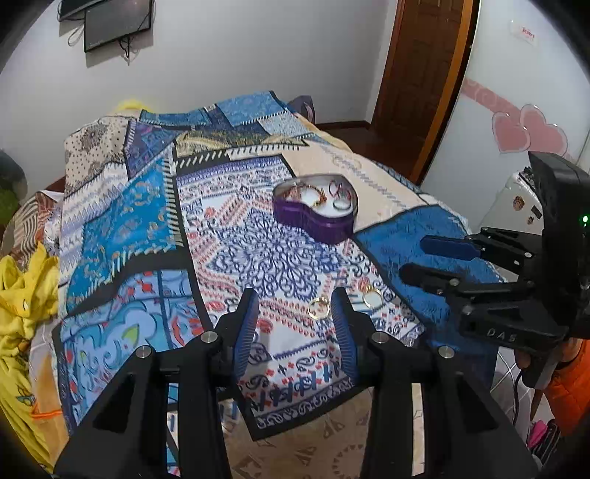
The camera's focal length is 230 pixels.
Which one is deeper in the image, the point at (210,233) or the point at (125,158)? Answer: point at (125,158)
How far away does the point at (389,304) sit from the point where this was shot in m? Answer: 0.189
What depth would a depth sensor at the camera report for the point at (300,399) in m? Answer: 0.120
